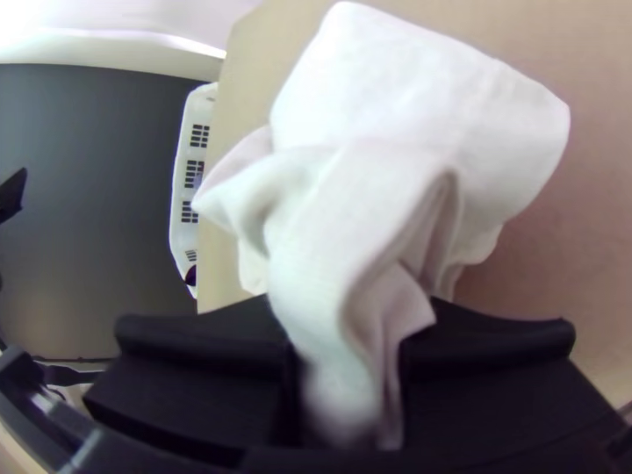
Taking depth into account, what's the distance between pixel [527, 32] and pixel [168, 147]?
156.6 cm
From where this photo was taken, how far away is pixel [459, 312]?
5.9 cm
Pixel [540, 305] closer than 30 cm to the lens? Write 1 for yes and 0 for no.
1
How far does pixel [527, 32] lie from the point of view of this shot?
11.5 cm
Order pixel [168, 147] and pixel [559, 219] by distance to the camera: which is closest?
pixel [559, 219]
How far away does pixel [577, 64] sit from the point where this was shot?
9.5 cm
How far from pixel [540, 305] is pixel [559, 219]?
4.8 cm
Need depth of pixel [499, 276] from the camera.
15.1 cm
